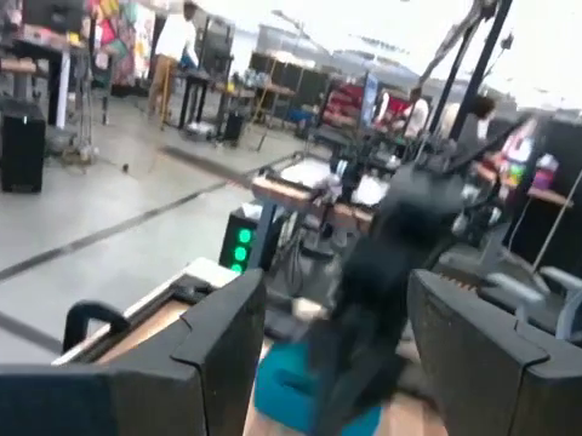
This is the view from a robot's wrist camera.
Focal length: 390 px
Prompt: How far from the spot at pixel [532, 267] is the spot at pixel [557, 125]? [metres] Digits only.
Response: 1.58

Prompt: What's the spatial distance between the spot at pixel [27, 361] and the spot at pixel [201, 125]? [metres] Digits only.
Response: 4.71

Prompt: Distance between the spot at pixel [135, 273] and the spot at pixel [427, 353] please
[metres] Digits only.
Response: 2.50

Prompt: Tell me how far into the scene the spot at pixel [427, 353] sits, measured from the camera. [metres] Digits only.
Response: 0.09

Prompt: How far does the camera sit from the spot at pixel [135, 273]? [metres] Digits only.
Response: 2.38

